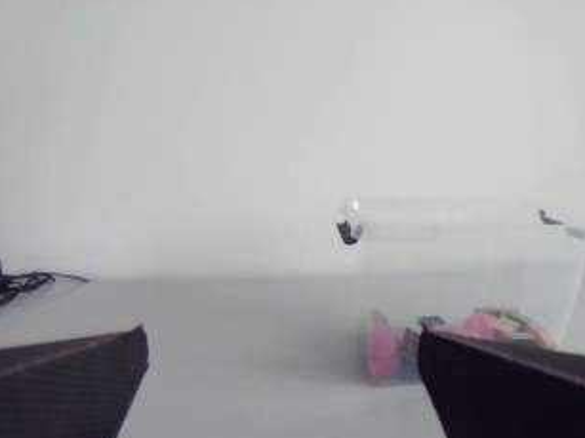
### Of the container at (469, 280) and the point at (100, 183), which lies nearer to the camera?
container at (469, 280)

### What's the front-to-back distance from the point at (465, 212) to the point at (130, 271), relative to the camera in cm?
24.5

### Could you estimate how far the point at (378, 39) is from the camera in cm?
75.2

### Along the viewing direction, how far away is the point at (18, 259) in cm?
76.5

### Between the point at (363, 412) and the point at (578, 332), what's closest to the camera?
point at (363, 412)

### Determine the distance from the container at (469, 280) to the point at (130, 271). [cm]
62.8

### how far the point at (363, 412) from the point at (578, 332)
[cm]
36.9

